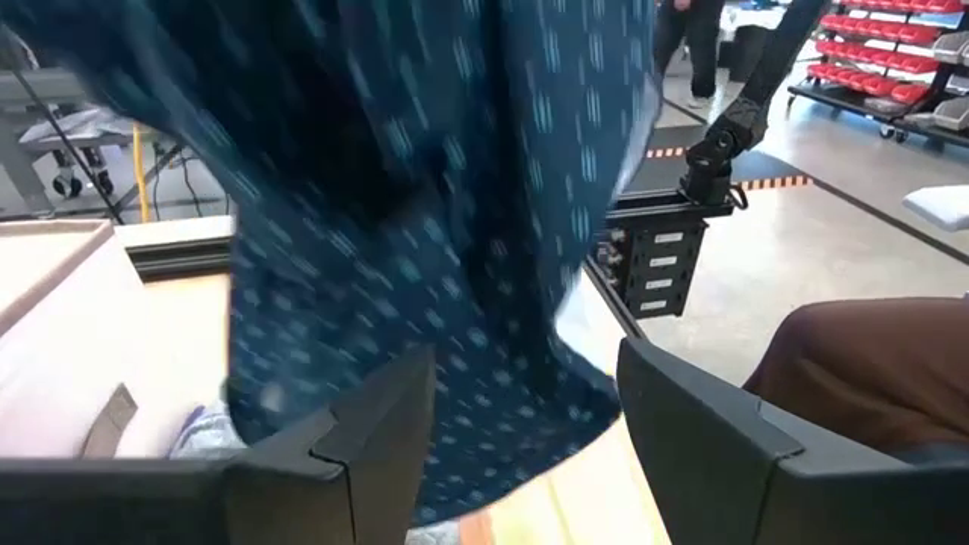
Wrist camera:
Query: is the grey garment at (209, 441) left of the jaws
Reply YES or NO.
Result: YES.
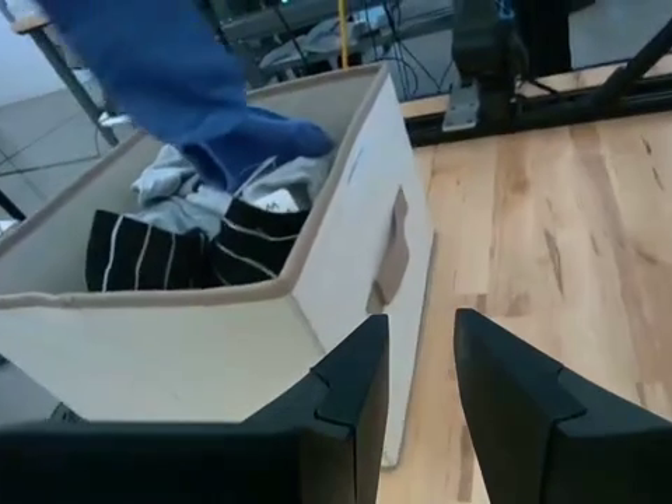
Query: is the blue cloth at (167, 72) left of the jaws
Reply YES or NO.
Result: YES.
